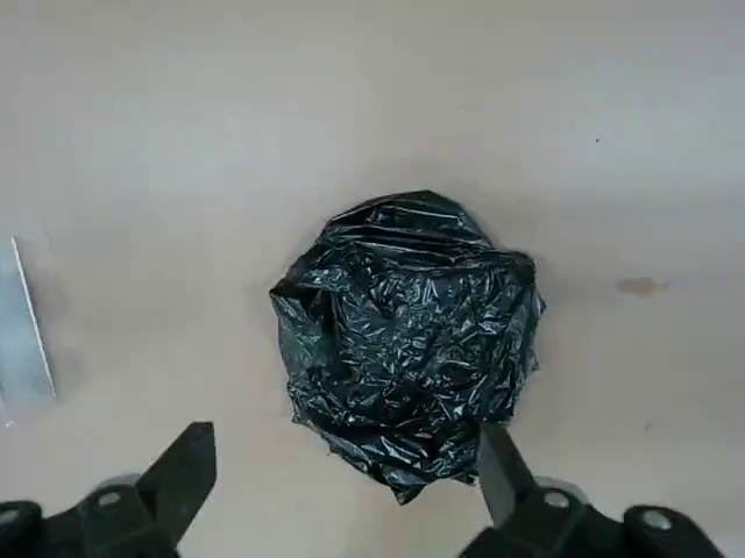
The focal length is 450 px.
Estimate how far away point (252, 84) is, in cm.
54.1
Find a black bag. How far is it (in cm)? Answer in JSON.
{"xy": [408, 316], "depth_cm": 58.6}
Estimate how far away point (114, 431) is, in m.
0.657
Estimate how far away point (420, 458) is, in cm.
58.7
